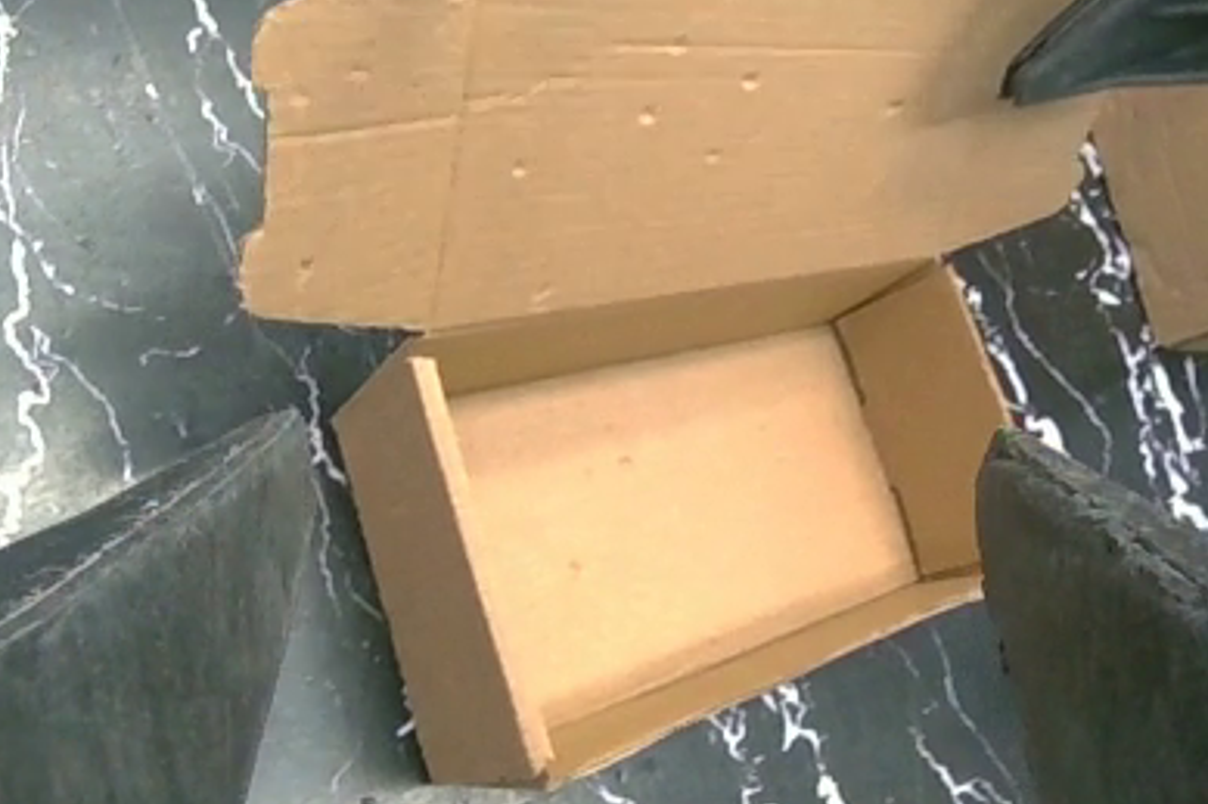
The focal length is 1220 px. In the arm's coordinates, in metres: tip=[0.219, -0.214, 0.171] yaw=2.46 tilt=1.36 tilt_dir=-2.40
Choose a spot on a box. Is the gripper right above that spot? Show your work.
Box: pixel (650, 138)
Going straight down, the gripper lands at: (238, 640)
Gap right in the picture ≈ 0.047 m
Gap up in the picture ≈ 0.100 m
Picture right, in the arm's axes = (cos(yaw), sin(yaw)) = (cos(2.46), sin(2.46)) = (-0.777, 0.630)
Picture up, in the arm's axes = (-sin(yaw), cos(yaw)) = (-0.630, -0.777)
Move = gap right × picture right + gap up × picture up = 0.047 × (-0.777, 0.630) + 0.100 × (-0.630, -0.777) = (-0.100, -0.048) m
Target = tip + move = (0.219, -0.214) + (-0.100, -0.048) = (0.119, -0.262) m
Length of the move = √((-0.100)² + (-0.048)²) = 0.111 m
Lined up (within 0.02 m)? 0.111 ≥ 0.02, so no
